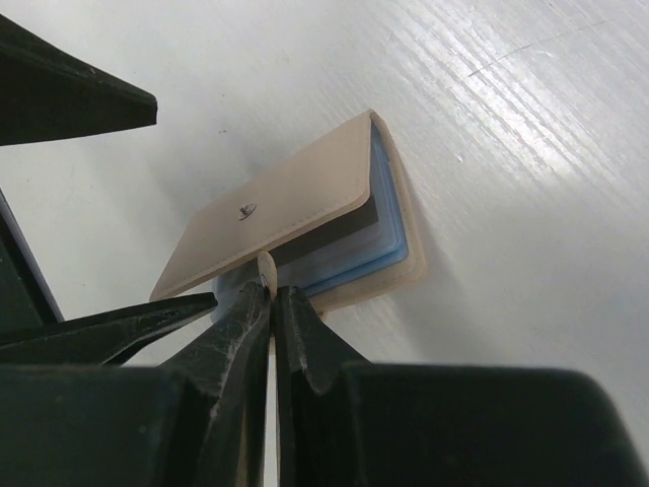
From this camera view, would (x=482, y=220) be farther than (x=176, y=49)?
No

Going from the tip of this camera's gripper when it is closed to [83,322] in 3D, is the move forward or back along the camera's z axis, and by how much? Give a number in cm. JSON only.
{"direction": "back", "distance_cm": 4.0}

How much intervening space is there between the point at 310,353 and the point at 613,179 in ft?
0.450

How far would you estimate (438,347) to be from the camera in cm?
19.4

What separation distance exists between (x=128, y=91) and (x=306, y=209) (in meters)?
0.078

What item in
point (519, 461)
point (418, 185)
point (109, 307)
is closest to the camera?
point (519, 461)

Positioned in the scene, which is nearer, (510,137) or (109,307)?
(510,137)

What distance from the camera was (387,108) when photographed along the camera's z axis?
0.196m

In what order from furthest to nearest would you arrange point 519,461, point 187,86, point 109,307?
point 109,307 > point 187,86 > point 519,461

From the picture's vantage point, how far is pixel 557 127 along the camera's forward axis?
170mm

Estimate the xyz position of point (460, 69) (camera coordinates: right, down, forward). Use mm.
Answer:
(55, -70, 182)

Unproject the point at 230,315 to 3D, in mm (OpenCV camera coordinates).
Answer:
(-24, 18, 110)

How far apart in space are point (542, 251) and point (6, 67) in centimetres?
19.3

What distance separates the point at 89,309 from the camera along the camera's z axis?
0.957ft

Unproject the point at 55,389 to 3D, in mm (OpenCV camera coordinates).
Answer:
(-20, 11, 31)

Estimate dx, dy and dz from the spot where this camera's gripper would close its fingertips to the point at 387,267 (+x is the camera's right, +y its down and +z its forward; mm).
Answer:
(39, -9, 8)

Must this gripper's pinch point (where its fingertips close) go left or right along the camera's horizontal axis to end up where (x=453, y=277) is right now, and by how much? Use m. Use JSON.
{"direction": "right", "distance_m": 0.071}

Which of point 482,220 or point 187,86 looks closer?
point 482,220

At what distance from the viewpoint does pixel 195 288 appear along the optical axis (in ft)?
0.719

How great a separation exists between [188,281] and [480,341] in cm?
12.1

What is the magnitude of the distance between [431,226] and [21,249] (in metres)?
0.319

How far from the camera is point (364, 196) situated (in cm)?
14.0

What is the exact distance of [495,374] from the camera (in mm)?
35

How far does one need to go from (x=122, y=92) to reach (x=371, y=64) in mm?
108

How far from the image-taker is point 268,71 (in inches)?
8.61

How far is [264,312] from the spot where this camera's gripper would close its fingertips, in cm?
3.0

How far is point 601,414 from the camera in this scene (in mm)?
34
